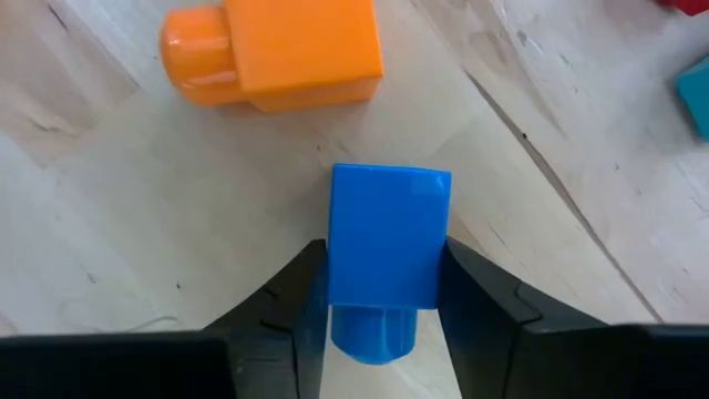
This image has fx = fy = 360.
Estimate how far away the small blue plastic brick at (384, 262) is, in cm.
10.3
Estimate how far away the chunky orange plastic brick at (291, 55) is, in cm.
9.4
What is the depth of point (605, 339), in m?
0.042
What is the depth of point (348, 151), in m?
0.125
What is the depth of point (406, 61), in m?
0.123
